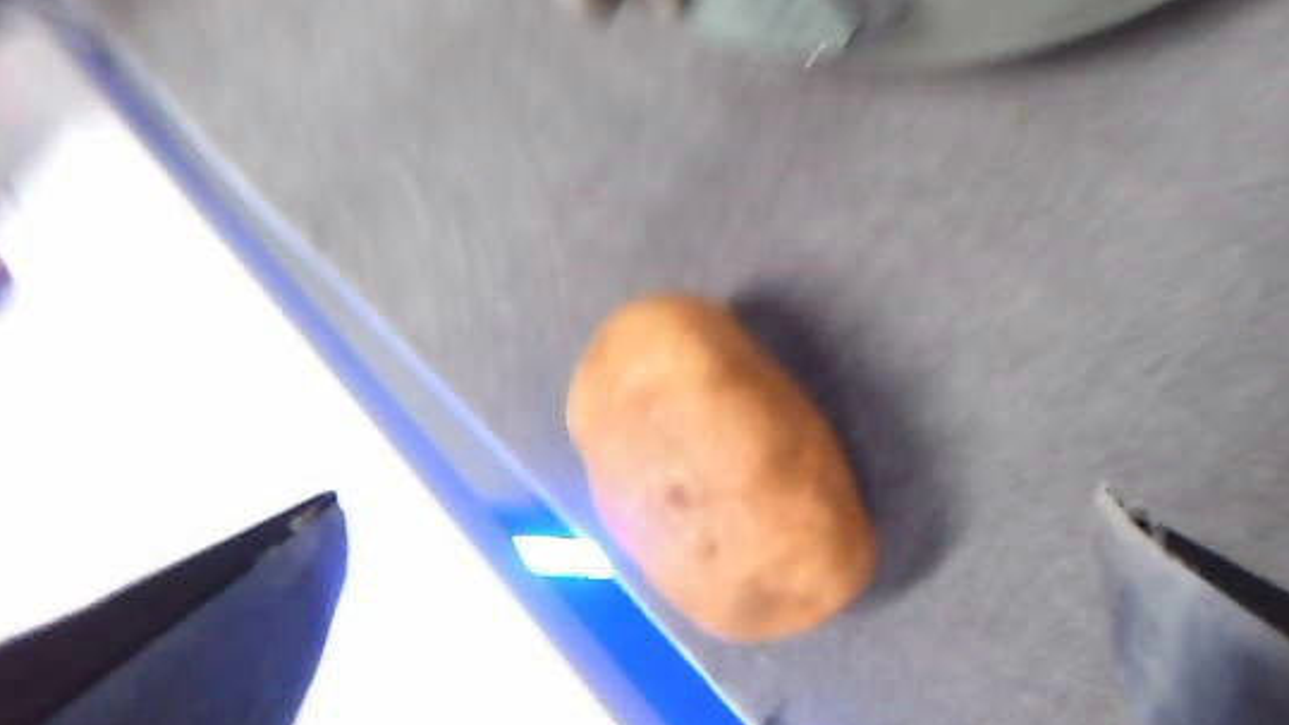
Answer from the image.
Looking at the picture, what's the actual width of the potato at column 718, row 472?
6.2 cm

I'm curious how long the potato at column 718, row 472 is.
9.3 cm

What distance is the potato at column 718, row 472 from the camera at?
25.9 cm

